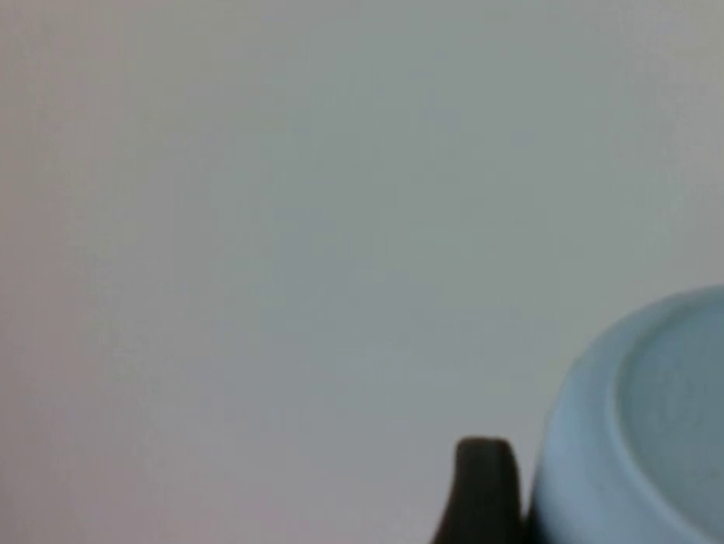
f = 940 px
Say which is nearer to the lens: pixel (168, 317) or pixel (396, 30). pixel (396, 30)
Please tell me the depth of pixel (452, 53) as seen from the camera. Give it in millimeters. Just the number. 343
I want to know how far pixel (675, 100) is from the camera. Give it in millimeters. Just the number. 306
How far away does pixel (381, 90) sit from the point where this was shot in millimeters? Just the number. 368
